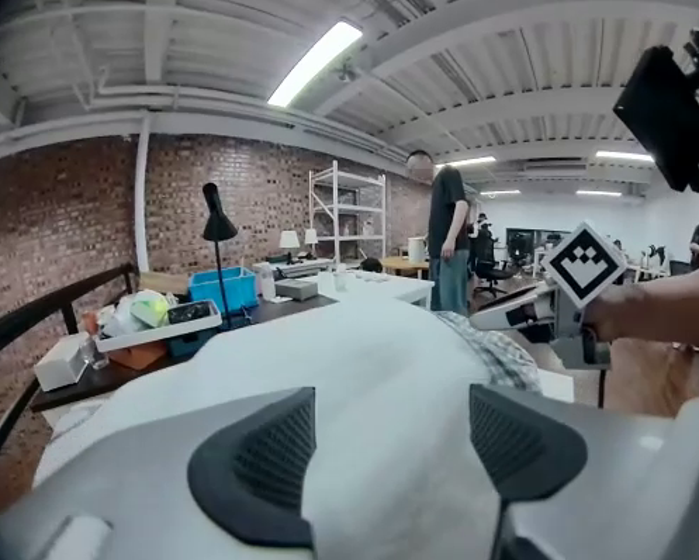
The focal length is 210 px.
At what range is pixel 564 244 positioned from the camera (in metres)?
0.143

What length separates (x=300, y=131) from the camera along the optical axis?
2784mm

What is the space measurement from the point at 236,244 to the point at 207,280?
1.631 m

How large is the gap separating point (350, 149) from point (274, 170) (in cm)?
140.0

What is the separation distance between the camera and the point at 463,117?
2330 millimetres

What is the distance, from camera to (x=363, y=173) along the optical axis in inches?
143.79

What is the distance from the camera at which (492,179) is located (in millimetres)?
4436

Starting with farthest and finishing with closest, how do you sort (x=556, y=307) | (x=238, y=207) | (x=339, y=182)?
1. (x=339, y=182)
2. (x=238, y=207)
3. (x=556, y=307)

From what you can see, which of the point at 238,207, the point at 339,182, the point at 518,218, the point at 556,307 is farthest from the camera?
the point at 518,218

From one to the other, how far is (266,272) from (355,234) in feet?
9.218

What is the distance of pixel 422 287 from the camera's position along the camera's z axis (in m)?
1.165

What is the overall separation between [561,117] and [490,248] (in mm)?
2480

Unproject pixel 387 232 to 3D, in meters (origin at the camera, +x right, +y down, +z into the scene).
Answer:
(0.751, -0.963, 4.199)

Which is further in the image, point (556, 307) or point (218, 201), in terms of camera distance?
point (218, 201)

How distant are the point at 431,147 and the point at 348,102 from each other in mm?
2222

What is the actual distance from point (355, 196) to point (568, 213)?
5.340m

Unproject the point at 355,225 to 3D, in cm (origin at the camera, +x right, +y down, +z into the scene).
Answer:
(8.4, -95.5, 370.1)

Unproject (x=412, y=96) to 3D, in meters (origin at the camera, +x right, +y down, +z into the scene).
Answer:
(0.742, -2.509, 2.276)

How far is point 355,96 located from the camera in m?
2.360

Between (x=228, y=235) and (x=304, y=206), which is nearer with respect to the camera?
(x=228, y=235)

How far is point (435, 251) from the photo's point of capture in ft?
4.787

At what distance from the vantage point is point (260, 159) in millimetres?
2593

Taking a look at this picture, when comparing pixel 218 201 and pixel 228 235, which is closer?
pixel 218 201
